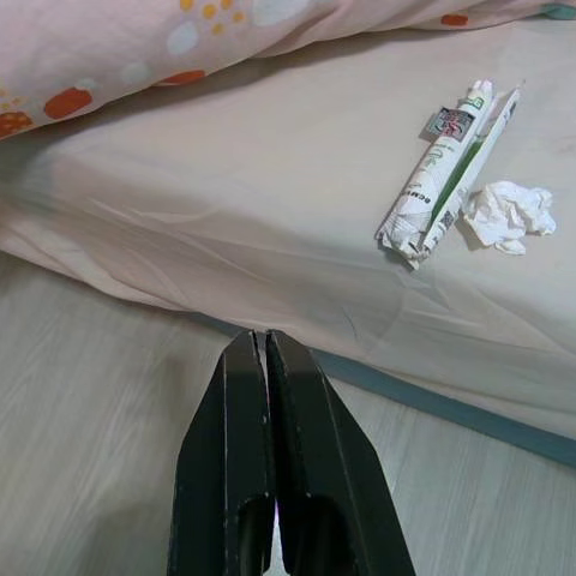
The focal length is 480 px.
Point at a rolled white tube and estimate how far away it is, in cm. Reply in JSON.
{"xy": [447, 168], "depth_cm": 29.7}
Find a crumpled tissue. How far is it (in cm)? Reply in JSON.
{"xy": [509, 215], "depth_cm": 28.2}
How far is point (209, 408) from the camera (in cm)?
8.0
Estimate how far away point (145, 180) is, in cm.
34.5
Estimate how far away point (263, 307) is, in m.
0.42
